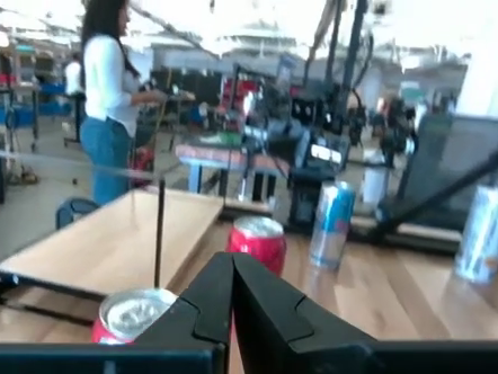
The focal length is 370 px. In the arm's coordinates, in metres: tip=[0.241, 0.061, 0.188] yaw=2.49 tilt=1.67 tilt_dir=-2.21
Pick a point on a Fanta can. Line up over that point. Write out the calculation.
Fanta can: pixel (132, 315)
Spot straight below the gripper: below the image
Gap right in the image: about -0.044 m
Gap up in the image: about 0.096 m
Image right, in the arm's axes = (cos(yaw), sin(yaw)) = (cos(2.49), sin(2.49)) = (-0.795, 0.606)
Image up, in the arm's axes = (-sin(yaw), cos(yaw)) = (-0.606, -0.795)
Move = gap right * image right + gap up * image up = -0.044 * (-0.795, 0.606) + 0.096 * (-0.606, -0.795) = (-0.023, -0.103) m
Goal = tip + move = (0.241, 0.061) + (-0.023, -0.103) = (0.218, -0.042) m
Length of the move = sqrt((-0.023)^2 + (-0.103)^2) = 0.106 m
Lined up already (within 0.02 m)? 0.106 >= 0.02, so no
